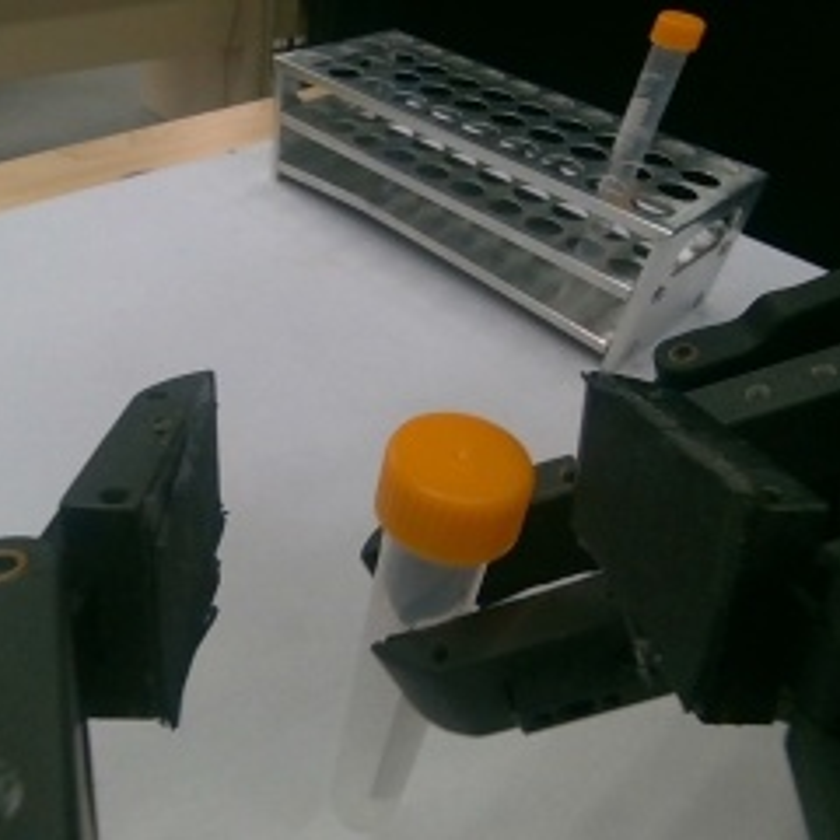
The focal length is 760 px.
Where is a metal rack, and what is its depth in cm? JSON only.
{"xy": [365, 138], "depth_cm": 42.2}
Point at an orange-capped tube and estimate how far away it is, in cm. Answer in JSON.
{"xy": [453, 498], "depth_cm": 10.0}
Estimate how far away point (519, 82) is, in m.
0.42
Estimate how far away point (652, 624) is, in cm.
8.1
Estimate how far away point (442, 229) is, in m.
0.40
